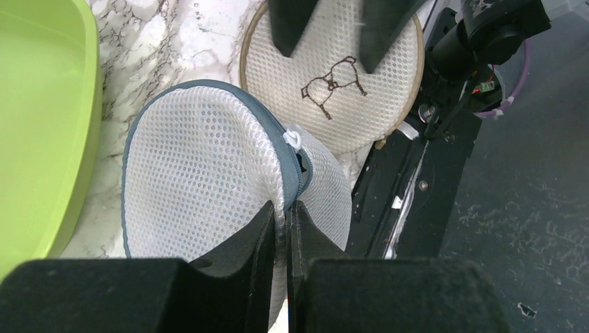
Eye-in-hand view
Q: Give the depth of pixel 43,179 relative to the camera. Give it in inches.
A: about 11.1 inches
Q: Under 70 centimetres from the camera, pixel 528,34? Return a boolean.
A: true
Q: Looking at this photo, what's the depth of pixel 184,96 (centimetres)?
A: about 17.5 centimetres
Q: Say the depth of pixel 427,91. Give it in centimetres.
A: about 39.9 centimetres
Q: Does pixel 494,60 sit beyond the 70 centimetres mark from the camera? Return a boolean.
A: false
